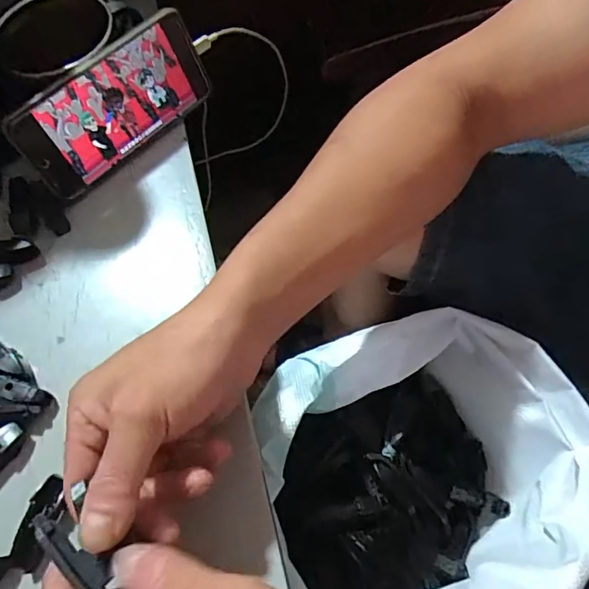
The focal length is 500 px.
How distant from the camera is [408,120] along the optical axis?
1.072 ft

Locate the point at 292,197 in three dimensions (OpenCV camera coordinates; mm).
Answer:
(-1, -61, 312)

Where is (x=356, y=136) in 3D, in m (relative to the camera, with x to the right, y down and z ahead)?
(0.040, -0.102, 0.325)

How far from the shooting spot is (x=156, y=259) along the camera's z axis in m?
0.385

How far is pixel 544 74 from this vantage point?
0.297m

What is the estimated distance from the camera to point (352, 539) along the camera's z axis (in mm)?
460

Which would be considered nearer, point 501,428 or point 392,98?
point 392,98

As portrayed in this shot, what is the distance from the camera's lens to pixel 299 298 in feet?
1.009

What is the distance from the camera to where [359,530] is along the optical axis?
0.458 m

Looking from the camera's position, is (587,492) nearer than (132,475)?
No

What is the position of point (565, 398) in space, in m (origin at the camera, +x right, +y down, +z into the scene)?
(0.238, 0.091, 0.443)

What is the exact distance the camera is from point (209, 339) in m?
0.254

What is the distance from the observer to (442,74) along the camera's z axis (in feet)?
1.100

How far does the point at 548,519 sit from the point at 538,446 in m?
0.062

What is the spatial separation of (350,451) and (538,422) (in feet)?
0.572

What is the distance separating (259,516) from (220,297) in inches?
5.31

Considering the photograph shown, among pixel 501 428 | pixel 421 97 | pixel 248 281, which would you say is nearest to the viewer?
pixel 248 281

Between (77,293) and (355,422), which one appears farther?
(355,422)

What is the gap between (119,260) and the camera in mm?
381

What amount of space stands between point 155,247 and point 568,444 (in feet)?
1.246

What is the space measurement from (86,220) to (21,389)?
0.454ft

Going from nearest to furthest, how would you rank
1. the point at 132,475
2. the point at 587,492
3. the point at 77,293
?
the point at 132,475 → the point at 77,293 → the point at 587,492

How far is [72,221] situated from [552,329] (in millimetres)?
411
